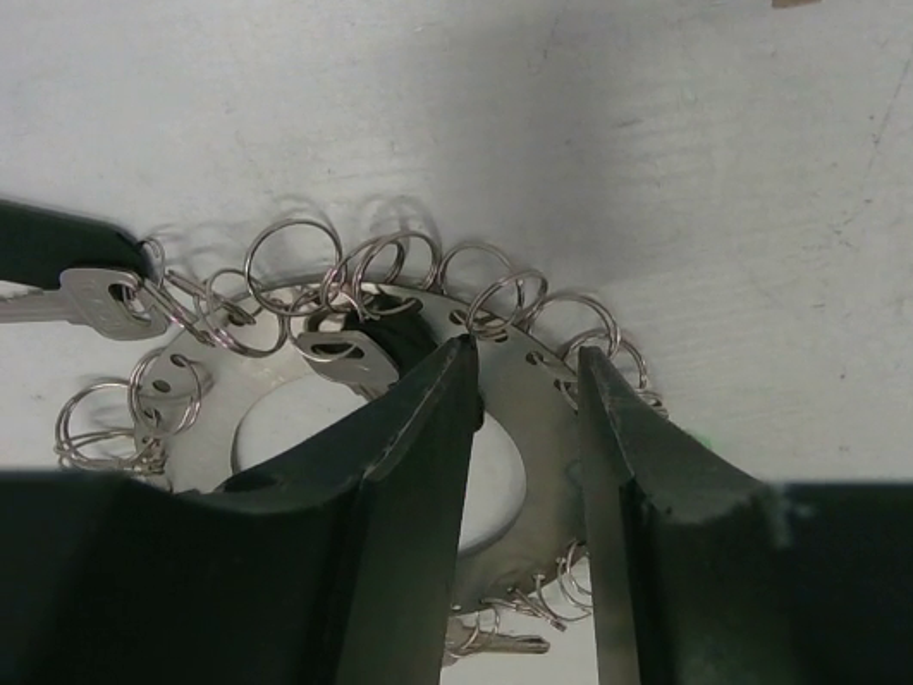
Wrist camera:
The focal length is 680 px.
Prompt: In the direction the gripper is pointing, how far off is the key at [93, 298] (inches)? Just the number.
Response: 0.7

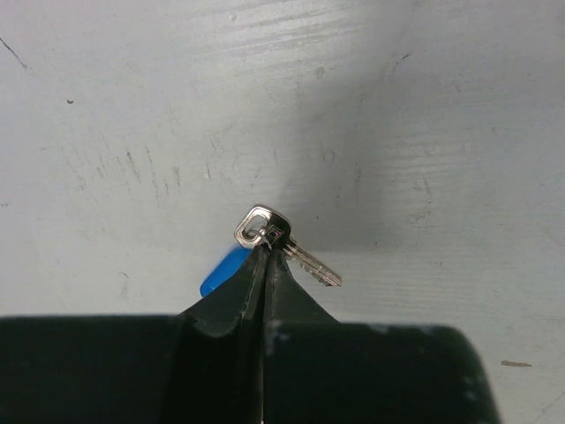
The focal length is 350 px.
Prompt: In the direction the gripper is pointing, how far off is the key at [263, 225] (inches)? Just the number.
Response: 0.5

